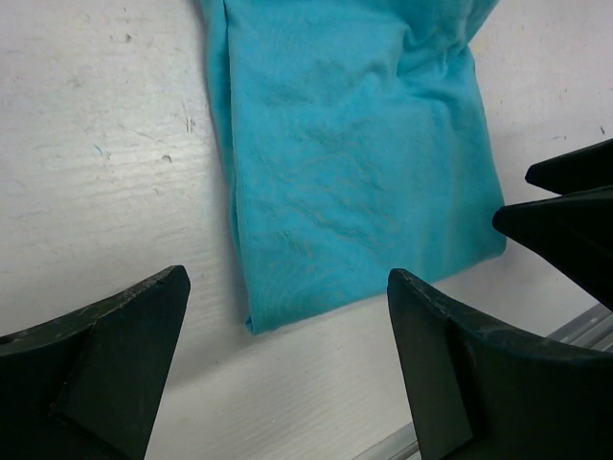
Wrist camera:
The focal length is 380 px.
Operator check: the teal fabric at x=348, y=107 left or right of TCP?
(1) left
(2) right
(2) right
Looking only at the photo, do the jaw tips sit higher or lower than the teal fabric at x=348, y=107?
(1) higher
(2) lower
(2) lower
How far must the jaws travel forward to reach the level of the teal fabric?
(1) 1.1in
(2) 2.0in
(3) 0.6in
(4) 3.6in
(4) 3.6in
